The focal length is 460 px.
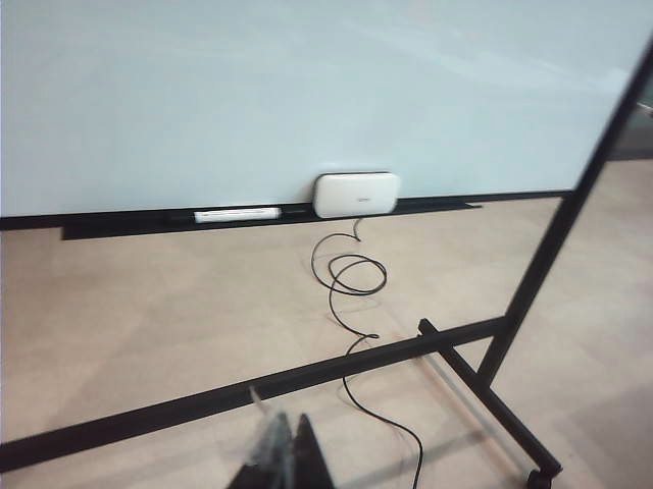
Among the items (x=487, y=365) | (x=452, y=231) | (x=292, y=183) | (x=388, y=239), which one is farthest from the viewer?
(x=452, y=231)

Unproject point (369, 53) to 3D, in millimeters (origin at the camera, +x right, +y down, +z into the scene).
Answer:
(42, -236, 569)

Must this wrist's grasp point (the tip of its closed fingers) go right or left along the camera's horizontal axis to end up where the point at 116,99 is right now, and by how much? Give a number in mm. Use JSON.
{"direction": "left", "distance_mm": 214}

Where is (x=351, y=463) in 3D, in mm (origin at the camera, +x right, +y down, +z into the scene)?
(38, 511, 1092)

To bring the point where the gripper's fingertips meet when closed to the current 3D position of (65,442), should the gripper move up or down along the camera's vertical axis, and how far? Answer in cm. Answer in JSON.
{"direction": "down", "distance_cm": 25.2}

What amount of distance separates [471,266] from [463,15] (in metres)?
1.481

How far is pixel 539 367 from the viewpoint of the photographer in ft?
4.897

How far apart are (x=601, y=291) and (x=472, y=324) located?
122.8cm

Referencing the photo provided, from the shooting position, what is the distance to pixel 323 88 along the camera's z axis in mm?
568

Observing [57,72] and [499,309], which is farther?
[499,309]

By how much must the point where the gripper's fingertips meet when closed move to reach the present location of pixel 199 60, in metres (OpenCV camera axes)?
(-0.134, -0.234, 0.396)

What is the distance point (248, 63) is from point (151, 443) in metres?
0.904

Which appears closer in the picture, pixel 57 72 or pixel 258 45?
pixel 57 72

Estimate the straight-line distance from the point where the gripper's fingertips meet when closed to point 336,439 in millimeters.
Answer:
1131

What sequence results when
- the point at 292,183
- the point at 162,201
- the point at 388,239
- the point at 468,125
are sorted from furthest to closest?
the point at 388,239 > the point at 468,125 > the point at 292,183 > the point at 162,201

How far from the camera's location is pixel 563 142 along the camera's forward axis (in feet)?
2.707

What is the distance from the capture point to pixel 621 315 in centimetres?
183.6

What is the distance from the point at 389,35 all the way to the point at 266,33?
0.512 ft

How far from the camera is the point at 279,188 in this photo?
2.027 feet

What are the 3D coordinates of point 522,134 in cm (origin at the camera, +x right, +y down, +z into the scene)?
(31.0, -18.3, 76.8)

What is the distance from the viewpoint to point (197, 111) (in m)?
0.518

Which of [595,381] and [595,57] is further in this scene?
[595,381]

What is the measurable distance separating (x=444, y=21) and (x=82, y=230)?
503 mm

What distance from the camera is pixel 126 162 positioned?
514mm

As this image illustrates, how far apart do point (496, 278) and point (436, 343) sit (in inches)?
40.56

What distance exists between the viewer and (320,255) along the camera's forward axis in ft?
6.042

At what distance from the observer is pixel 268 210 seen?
2.026 feet
